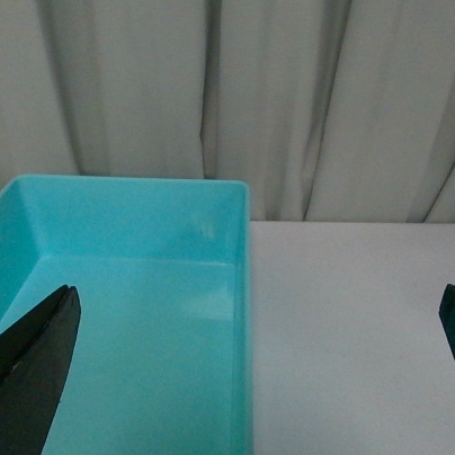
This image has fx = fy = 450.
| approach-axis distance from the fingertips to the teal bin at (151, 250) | 32cm |
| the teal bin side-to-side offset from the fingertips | Left 8cm |
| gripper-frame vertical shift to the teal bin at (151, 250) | Down 23cm |
